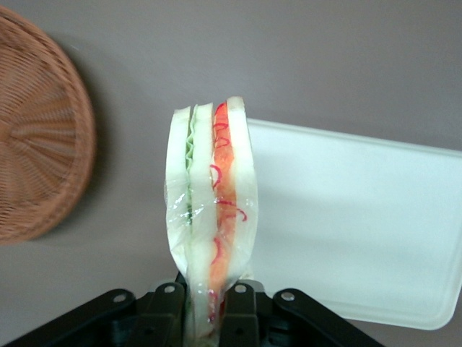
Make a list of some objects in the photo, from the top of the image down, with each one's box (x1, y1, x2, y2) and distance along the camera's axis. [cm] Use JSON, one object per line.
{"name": "brown wicker basket", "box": [0, 6, 95, 244], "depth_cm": 37.6}
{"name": "white plastic tray", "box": [249, 119, 462, 330], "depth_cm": 39.9}

